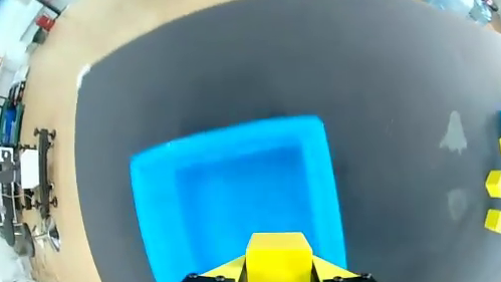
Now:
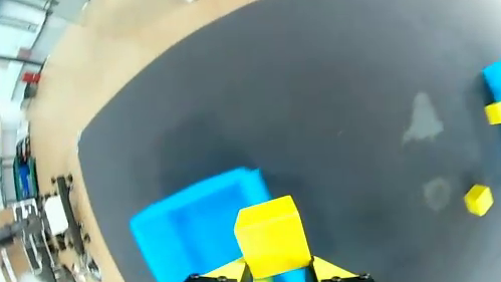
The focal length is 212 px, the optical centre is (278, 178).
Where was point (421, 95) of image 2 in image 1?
[454, 113]
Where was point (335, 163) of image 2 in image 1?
[381, 151]
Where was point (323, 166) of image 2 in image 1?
[370, 151]
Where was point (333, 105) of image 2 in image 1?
[386, 98]
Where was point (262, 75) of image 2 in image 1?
[324, 50]
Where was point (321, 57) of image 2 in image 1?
[380, 54]
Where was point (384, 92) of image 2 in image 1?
[427, 101]
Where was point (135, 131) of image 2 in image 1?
[160, 70]
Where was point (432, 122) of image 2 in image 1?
[460, 138]
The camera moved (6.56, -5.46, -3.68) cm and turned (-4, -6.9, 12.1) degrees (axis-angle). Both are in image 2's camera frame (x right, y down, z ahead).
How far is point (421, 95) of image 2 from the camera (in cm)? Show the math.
Same point in image 1: (454, 113)
Lens distortion: too large to triangulate
Depth by eye ≈ 21.5 cm
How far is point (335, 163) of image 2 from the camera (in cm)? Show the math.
Same point in image 1: (381, 151)
Lens distortion: too large to triangulate
Depth by eye ≈ 23.9 cm
